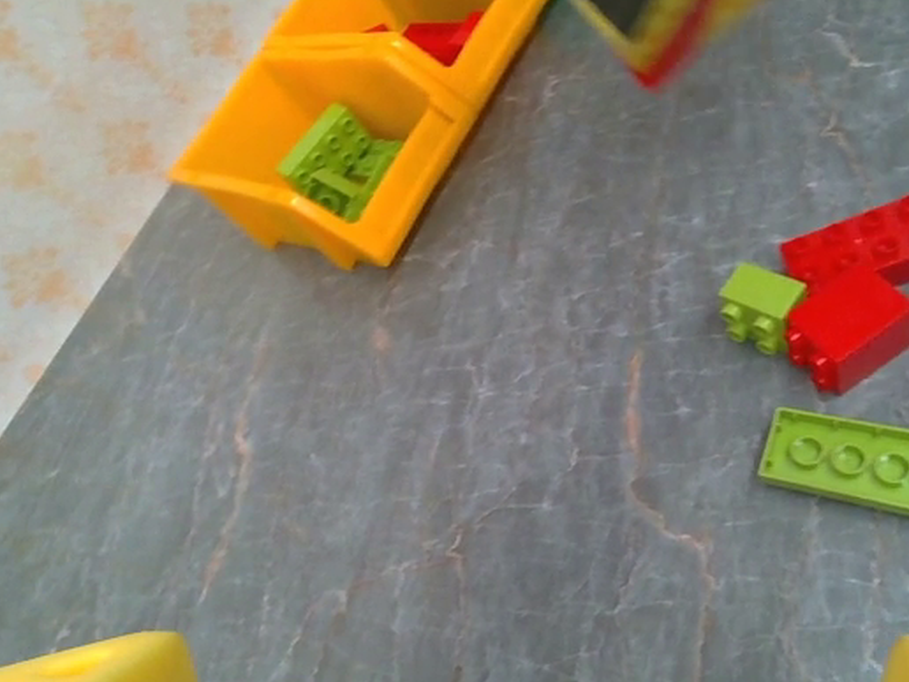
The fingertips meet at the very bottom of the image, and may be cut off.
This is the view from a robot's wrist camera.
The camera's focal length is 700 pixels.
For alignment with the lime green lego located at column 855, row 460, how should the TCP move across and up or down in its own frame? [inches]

5.0 right, 2.6 down

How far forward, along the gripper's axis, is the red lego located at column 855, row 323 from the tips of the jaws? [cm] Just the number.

19.7

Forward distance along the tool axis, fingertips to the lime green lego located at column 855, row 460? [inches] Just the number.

6.8

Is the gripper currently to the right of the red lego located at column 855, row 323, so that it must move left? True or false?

False.

